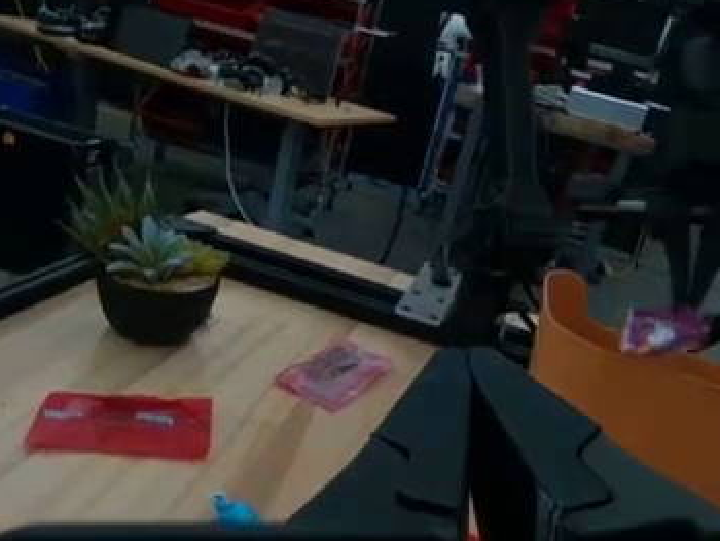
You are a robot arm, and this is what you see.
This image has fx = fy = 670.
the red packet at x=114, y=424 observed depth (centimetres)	44.5
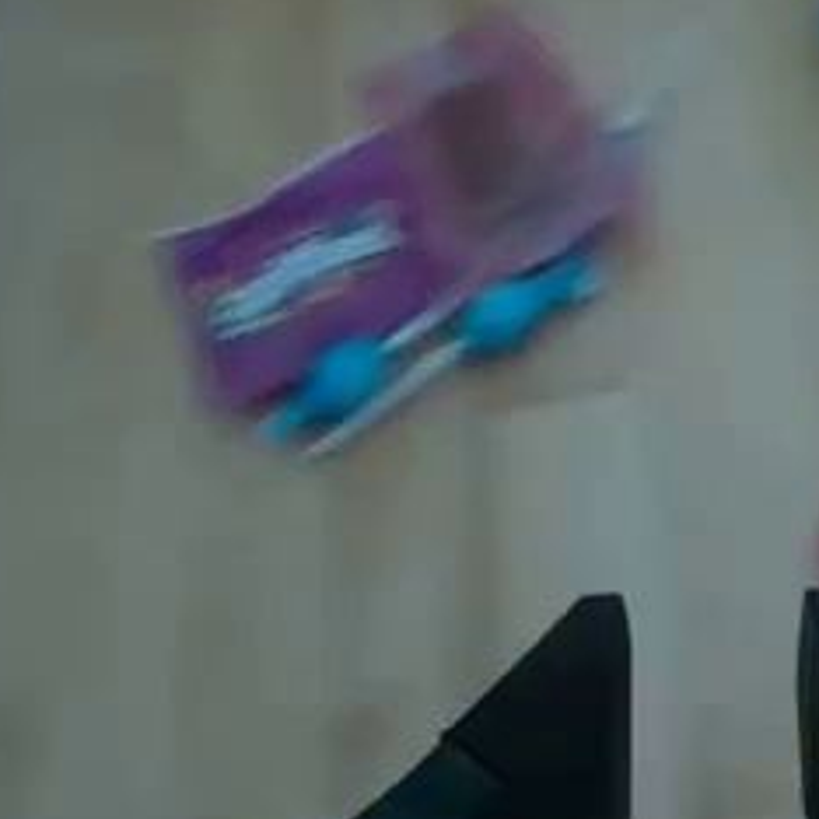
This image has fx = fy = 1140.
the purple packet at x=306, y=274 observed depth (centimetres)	34.5
